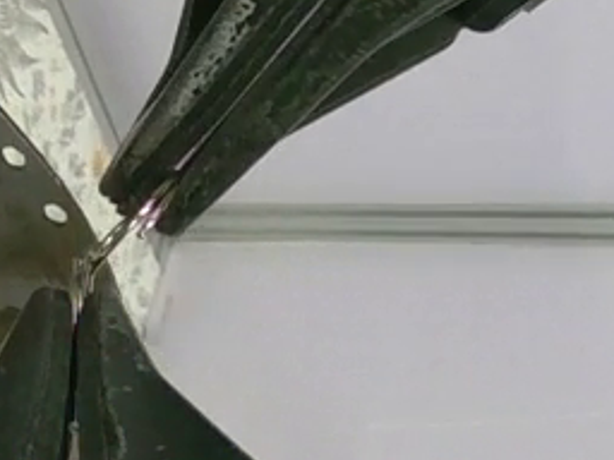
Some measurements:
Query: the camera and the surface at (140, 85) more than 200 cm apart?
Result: no
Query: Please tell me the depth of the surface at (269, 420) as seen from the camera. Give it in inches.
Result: 39.8 in
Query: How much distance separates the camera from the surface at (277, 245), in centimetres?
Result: 115.7 cm
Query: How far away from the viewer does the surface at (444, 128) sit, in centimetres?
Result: 103.2 cm
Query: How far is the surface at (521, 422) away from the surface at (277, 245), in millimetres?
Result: 323 mm
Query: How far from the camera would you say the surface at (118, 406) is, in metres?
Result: 0.096 m
